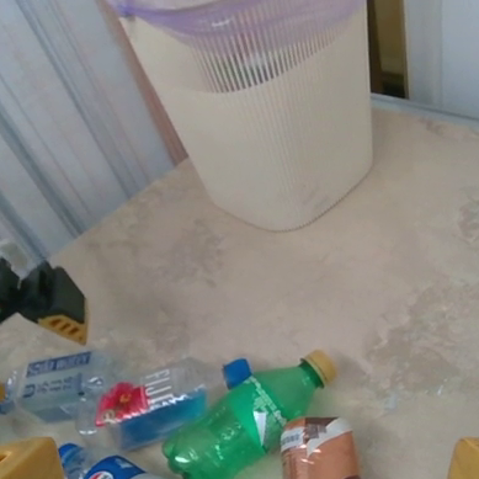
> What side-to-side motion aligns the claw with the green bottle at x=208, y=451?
left 3.7 cm
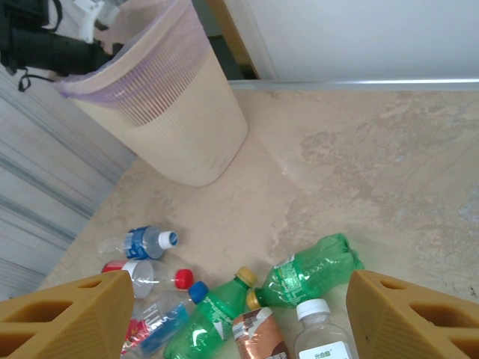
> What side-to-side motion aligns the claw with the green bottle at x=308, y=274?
right 8.5 cm
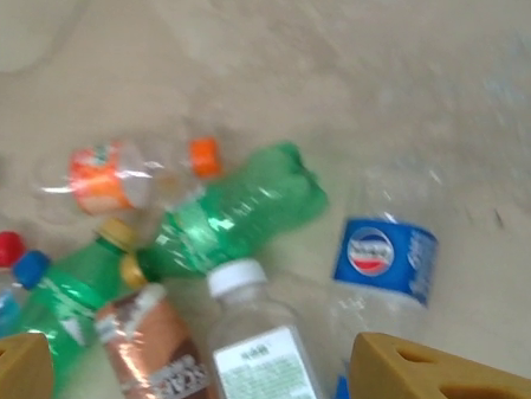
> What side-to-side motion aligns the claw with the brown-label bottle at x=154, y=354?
left 3.0 cm
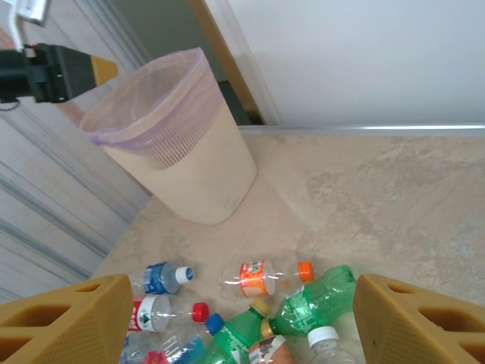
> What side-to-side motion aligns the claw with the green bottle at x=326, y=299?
right 11.4 cm
